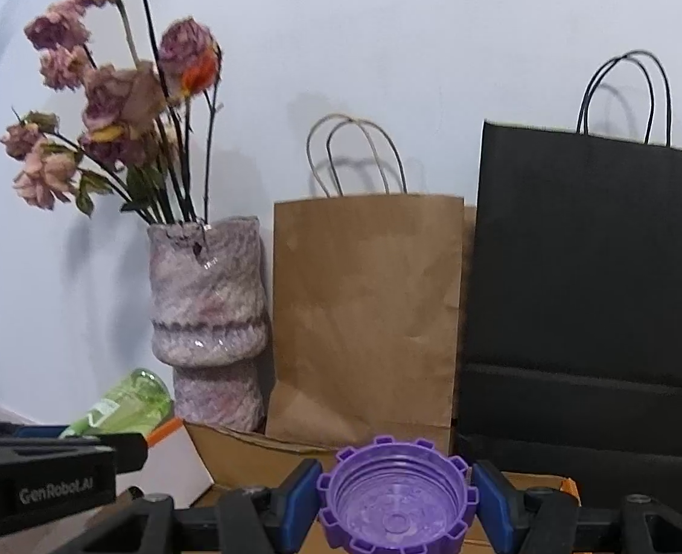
Question: Which is the more distant of point (241, 226) and point (620, 252)?
Answer: Point (241, 226).

Question: Which is the more distant of point (46, 359) and point (28, 466)?
Answer: Point (46, 359).

Question: What is the distance between the camera and point (407, 386), in millimeters?
Answer: 406 mm.

Question: How far back from the lens is point (379, 283), in millimeters?
Answer: 420 mm.

Question: I'd like the distance from the camera to point (222, 288). Use millimeters.
Answer: 439 mm.

